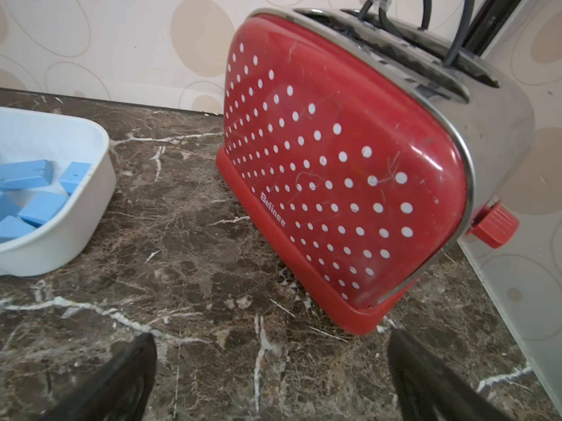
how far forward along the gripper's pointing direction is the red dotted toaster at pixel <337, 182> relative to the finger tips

9.4 centimetres along the approach axis.

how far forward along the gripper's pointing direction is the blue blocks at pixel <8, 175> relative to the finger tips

18.7 centimetres along the approach axis.

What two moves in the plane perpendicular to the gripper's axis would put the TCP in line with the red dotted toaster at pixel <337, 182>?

The in-plane displacement from the gripper axis to the red dotted toaster at pixel <337, 182> amounts to 4.5 centimetres to the right and 2.9 centimetres up.

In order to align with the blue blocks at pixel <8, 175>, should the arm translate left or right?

That's left.

